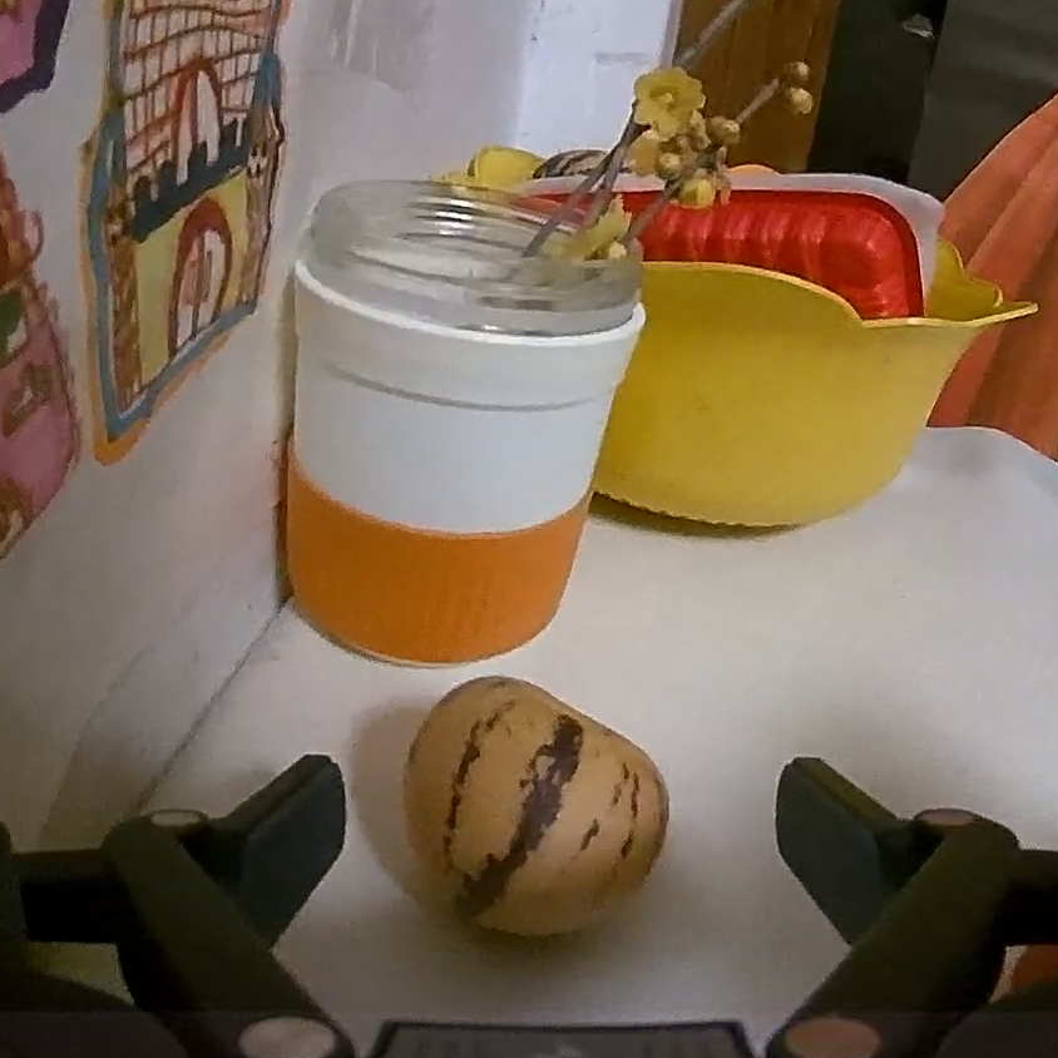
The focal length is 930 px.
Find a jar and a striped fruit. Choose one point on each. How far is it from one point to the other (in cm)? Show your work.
Jar: at (455, 419), depth: about 19.4 cm
Striped fruit: at (537, 807), depth: about 14.6 cm
Difference across the image: about 7.1 cm
Depth difference = 19.4 - 14.6 = 4.8 cm
Total distance = sqrt(difference across the image^2 + depth difference^2) = sqrt(7.1^2 + 4.8^2) = 8.6 cm
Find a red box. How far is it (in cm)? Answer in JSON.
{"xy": [779, 243], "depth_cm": 28.2}
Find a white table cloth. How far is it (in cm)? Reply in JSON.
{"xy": [992, 607], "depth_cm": 31.2}
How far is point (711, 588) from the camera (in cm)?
29.3
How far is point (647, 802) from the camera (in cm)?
15.8
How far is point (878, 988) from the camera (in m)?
0.07
